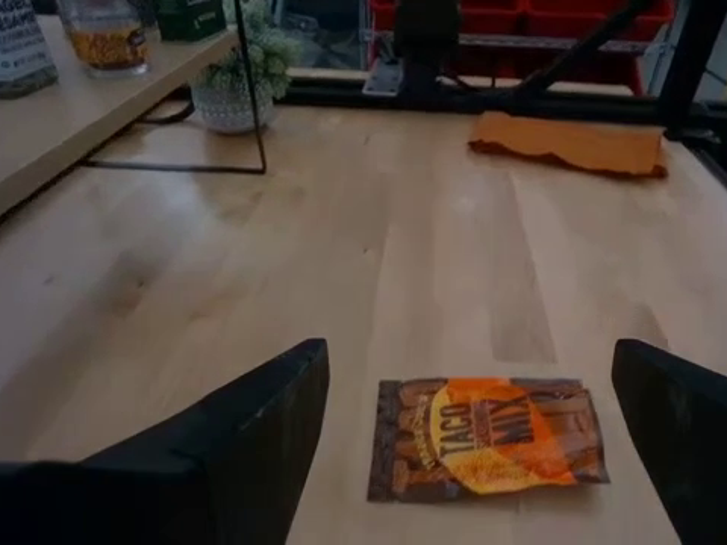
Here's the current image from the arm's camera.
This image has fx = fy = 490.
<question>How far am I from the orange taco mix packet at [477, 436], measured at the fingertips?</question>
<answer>7.0 inches</answer>
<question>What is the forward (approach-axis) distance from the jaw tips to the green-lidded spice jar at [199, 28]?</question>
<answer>13.2 inches</answer>
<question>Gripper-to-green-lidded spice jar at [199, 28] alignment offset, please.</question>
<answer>7.7 inches to the left / 4.3 inches up</answer>
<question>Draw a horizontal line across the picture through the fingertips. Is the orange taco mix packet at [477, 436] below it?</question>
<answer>yes</answer>
